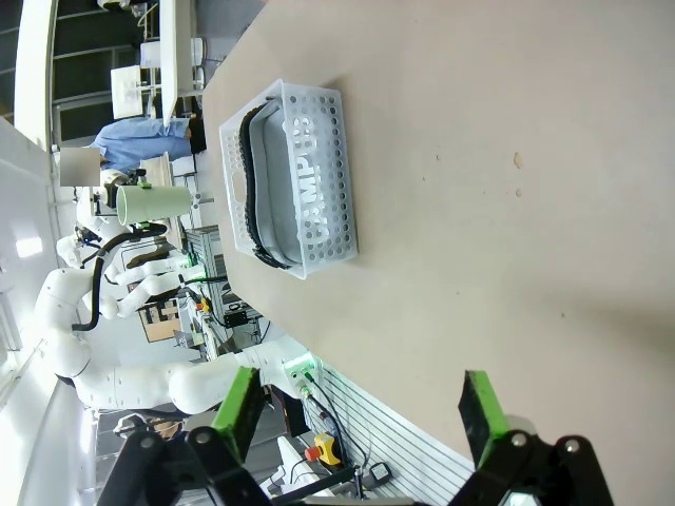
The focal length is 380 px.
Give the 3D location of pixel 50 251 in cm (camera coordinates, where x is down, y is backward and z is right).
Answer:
(-11.5, -392.7, -369.6)

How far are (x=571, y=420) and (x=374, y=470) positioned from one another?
658 millimetres

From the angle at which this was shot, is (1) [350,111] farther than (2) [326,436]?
No

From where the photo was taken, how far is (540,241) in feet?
0.763

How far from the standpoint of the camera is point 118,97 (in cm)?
351.4

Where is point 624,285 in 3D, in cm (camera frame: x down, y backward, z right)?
(1.5, -18.2, 17.0)

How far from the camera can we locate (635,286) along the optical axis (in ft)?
0.577

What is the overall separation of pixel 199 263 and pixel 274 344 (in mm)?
1573

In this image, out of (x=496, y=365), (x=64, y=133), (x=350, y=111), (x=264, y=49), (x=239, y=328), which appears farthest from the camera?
(x=64, y=133)

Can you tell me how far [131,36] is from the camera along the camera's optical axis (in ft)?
14.706

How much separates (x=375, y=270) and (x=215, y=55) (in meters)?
3.499

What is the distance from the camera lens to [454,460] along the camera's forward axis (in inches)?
22.36

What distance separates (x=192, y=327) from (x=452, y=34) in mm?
3027

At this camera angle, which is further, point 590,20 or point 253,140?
point 253,140

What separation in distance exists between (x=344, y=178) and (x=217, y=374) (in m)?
0.670

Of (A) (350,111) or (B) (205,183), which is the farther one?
(B) (205,183)

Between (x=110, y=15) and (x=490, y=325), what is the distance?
6.621 metres

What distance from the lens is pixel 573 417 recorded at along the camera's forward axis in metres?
0.225

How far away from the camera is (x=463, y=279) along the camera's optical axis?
0.305m

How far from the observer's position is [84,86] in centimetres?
434.3

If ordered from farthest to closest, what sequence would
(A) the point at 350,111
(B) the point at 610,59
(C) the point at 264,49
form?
(C) the point at 264,49, (A) the point at 350,111, (B) the point at 610,59

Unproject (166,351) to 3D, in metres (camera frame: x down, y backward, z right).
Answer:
(1.262, -4.826, -2.381)

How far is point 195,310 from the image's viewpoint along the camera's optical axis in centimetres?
257.4
